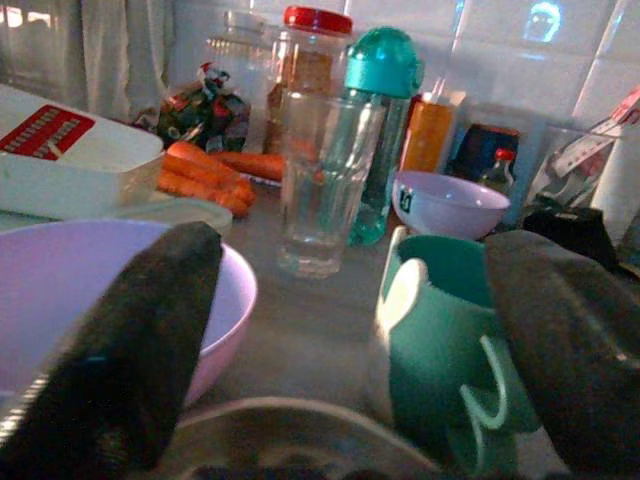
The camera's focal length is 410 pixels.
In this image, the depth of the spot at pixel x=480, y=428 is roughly 0.15 meters.
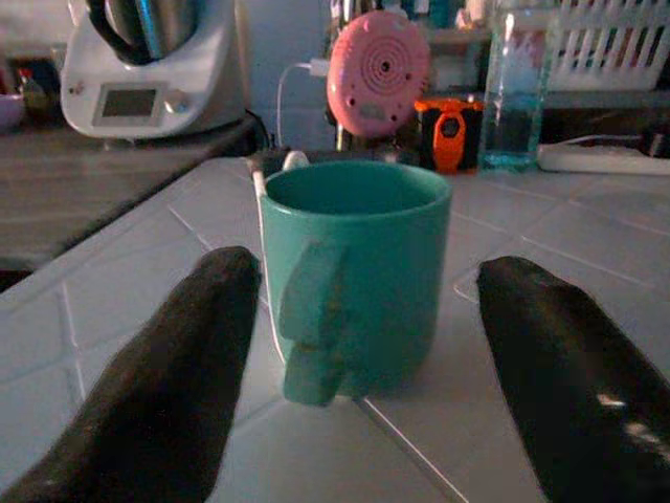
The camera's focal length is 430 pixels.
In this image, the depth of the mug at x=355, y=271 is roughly 0.15 meters.
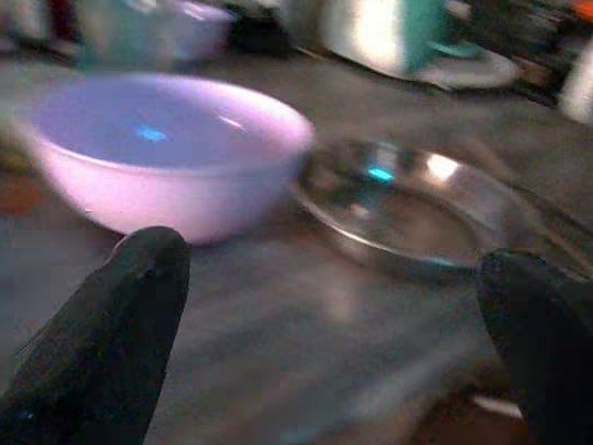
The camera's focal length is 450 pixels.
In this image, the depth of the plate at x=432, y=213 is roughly 0.30 meters.
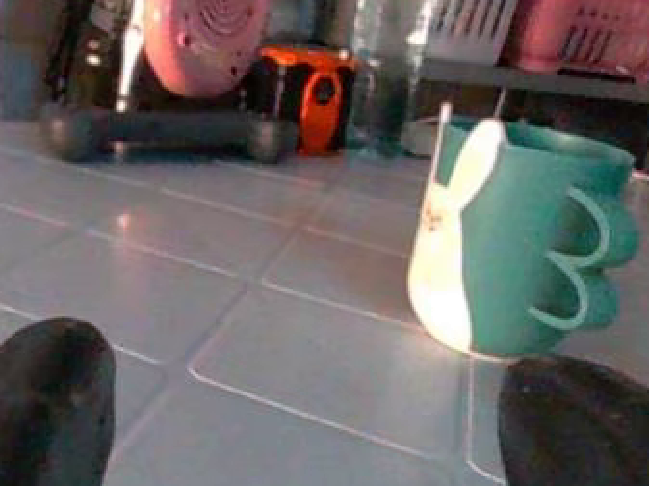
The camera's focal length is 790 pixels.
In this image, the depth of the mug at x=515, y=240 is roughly 0.32 meters.
